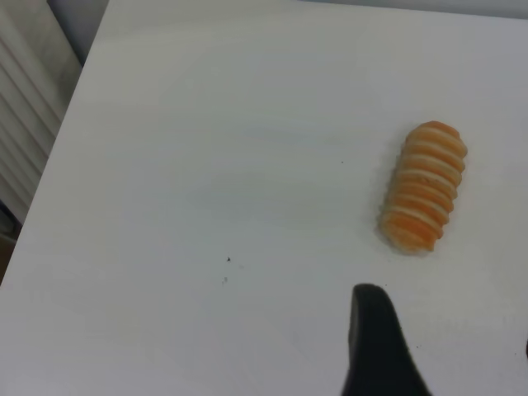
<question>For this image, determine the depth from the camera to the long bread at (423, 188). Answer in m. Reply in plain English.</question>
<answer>In camera coordinates, the long bread at (423, 188) has a depth of 0.483 meters.</answer>
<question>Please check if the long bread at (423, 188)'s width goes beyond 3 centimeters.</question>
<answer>yes</answer>
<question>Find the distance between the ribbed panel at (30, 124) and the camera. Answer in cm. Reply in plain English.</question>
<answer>Relative to the camera, the ribbed panel at (30, 124) sits at a depth of 72.6 centimeters.</answer>
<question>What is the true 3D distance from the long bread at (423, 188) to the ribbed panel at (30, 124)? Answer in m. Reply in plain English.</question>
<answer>The vector from the long bread at (423, 188) to the ribbed panel at (30, 124) has a length of 0.553 meters.</answer>
